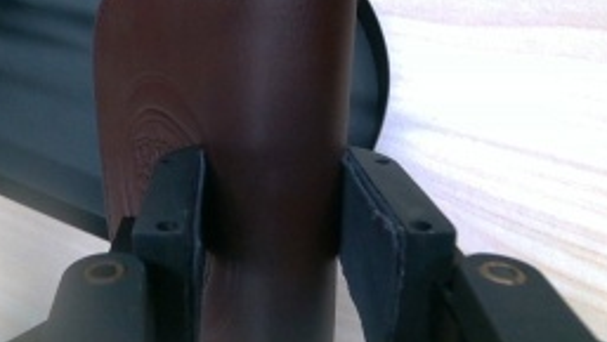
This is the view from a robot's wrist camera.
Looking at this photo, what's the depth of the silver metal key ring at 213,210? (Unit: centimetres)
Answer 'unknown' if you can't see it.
unknown

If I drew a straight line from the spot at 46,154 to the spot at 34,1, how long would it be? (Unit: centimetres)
7.9 cm.

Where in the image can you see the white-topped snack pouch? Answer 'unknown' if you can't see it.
unknown

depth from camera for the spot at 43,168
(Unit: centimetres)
24.5 cm.

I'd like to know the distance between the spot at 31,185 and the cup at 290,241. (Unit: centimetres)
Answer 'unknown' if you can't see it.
unknown

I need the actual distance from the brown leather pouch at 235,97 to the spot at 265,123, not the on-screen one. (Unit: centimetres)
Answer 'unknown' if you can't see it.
0.7 cm.

